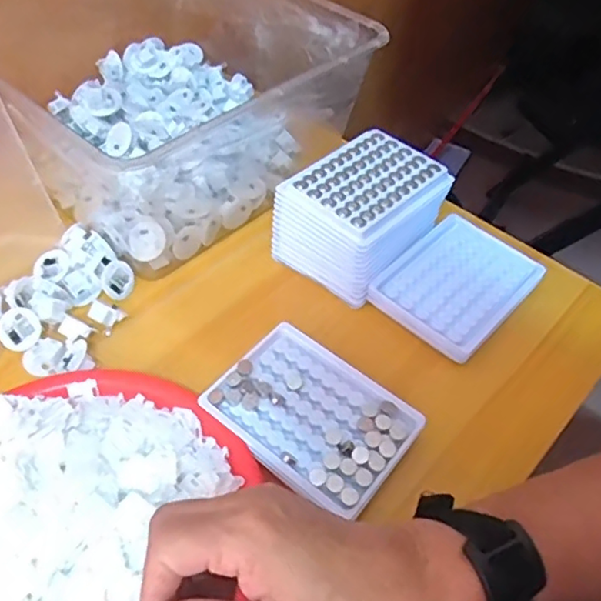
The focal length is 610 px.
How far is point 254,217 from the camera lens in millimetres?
575

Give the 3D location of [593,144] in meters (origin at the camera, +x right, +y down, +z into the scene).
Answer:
(0.682, -0.365, 1.447)

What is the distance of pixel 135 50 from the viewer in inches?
24.95

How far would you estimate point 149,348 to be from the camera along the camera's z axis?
0.49 meters

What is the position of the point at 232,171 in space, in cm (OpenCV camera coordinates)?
(-6.5, -12.4, 58.0)

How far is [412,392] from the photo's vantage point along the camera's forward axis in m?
0.47

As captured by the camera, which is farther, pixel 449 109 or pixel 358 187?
pixel 449 109

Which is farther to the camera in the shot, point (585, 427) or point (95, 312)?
point (585, 427)

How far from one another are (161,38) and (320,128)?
0.20 meters

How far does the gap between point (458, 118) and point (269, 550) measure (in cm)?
136.3

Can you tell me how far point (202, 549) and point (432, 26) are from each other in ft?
3.99

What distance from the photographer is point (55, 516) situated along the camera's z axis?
0.35 m

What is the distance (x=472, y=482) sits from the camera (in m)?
0.43

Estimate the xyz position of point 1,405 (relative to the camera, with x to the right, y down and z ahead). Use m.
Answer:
(-0.200, 0.070, 0.398)

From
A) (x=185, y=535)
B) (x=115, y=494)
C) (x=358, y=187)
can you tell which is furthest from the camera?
(x=358, y=187)

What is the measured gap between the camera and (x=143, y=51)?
63.4 centimetres

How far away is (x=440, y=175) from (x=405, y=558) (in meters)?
0.34

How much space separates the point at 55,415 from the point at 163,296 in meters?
0.15

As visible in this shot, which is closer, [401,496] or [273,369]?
[401,496]

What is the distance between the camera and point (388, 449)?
410mm

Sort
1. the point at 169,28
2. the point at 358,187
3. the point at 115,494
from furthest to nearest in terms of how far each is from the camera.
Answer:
1. the point at 169,28
2. the point at 358,187
3. the point at 115,494

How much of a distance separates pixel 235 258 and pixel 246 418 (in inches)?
6.84

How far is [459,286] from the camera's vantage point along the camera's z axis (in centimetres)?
52.0
